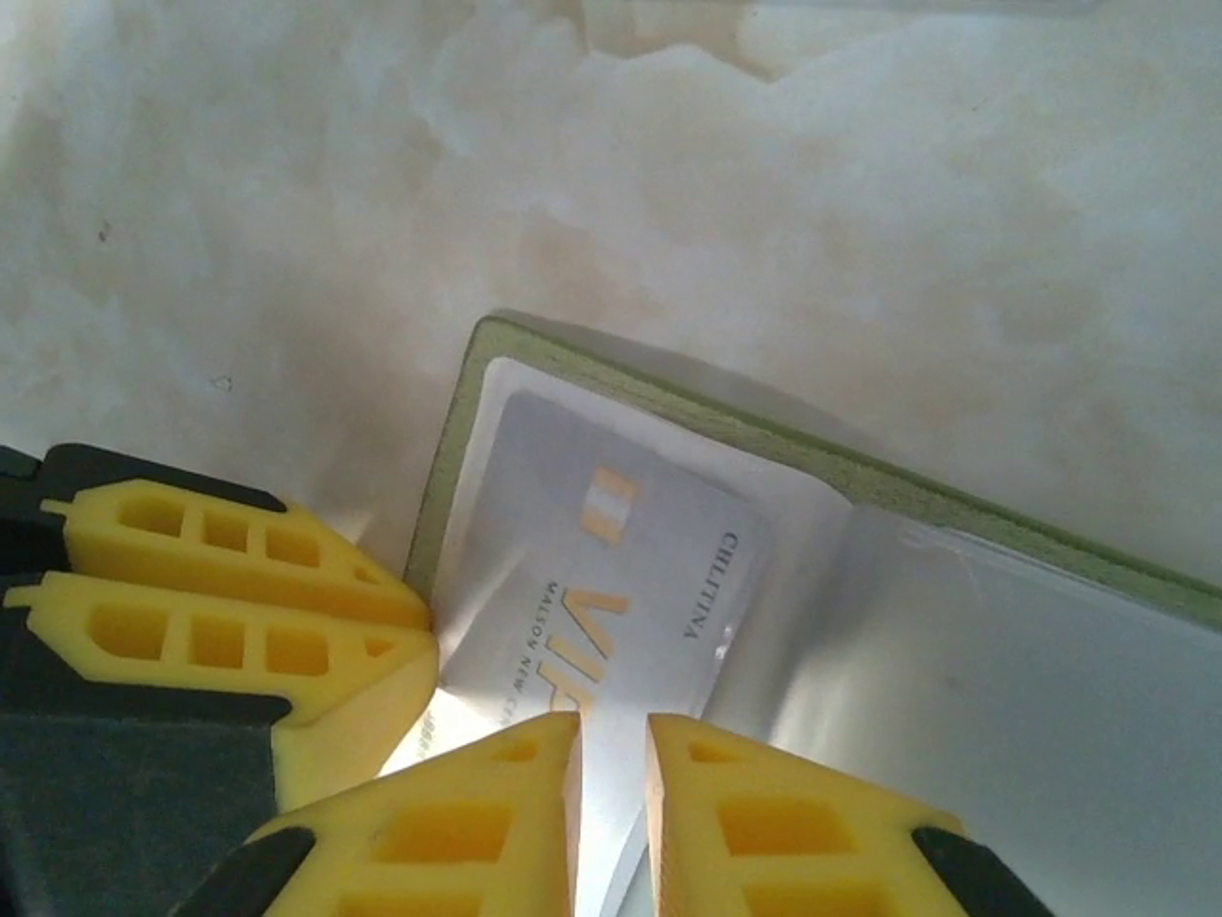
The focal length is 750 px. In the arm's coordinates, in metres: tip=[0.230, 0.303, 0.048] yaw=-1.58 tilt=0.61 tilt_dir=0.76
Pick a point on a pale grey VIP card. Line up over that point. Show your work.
Pale grey VIP card: pixel (613, 564)
Spot straight below the gripper: (699, 680)
Error right in the picture: about -0.017 m
Error up in the picture: about 0.018 m
Picture right, in the arm's axes = (cos(yaw), sin(yaw)) = (cos(-1.58), sin(-1.58)) = (-0.009, -1.000)
Picture up, in the arm's axes = (-sin(yaw), cos(yaw)) = (1.000, -0.009)
Move = error right * picture right + error up * picture up = -0.017 * (-0.009, -1.000) + 0.018 * (1.000, -0.009) = (0.018, 0.017) m
New position = tip + move = (0.230, 0.303) + (0.018, 0.017) = (0.248, 0.320) m
Distance to move = sqrt(0.018^2 + 0.017^2) = 0.025 m
Lined up to begin with (within 0.02 m)? 0.025 >= 0.02, so no
